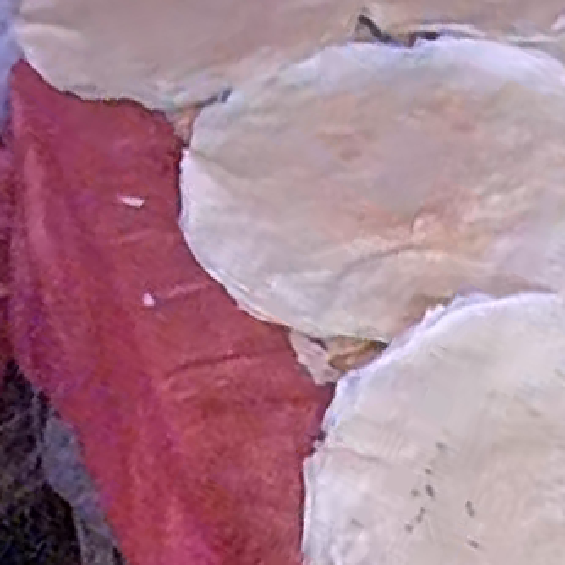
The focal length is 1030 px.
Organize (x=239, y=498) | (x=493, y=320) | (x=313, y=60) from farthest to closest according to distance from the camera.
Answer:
(x=313, y=60) → (x=493, y=320) → (x=239, y=498)

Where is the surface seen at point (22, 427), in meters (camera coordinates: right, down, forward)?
(-0.334, 0.186, 1.316)

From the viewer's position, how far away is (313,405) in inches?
25.79

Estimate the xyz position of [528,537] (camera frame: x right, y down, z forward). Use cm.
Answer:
(13.8, 14.2, 57.8)

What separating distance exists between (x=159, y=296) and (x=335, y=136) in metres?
0.23

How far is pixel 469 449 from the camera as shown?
2.038ft

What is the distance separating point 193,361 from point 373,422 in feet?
0.45

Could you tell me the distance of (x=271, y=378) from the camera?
26.58 inches

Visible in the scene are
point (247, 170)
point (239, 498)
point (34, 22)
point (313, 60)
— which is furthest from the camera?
point (34, 22)

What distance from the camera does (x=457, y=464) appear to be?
2.010 feet

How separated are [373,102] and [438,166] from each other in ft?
0.36

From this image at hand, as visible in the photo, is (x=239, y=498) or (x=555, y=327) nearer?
(x=239, y=498)

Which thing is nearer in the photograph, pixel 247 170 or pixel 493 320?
pixel 493 320

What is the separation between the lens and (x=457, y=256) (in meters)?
0.75

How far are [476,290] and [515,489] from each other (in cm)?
15.0

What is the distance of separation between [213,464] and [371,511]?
4.07 inches

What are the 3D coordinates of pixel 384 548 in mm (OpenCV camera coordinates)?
(57, 149, 574)

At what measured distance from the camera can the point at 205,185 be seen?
823mm

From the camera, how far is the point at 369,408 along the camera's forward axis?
636 mm

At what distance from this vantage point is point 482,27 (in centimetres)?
101.1

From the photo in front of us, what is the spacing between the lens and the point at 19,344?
1.25 meters

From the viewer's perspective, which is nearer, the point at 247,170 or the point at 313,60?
the point at 247,170

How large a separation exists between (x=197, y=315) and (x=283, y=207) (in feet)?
0.42
